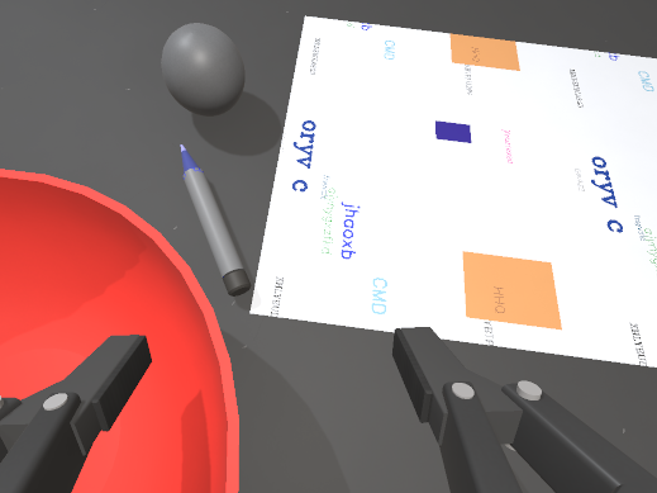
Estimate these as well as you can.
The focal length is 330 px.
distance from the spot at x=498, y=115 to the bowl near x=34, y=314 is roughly 26.7 centimeters
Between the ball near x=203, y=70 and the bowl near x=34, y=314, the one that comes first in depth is the bowl.
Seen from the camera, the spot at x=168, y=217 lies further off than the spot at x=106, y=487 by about 5.1 centimeters.
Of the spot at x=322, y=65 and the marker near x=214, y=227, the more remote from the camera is the spot at x=322, y=65.
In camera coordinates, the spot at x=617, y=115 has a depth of 22.3 centimeters.
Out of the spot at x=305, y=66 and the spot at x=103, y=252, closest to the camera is the spot at x=103, y=252.
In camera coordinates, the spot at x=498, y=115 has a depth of 21.3 centimeters.
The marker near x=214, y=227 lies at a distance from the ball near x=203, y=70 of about 7.6 centimeters.
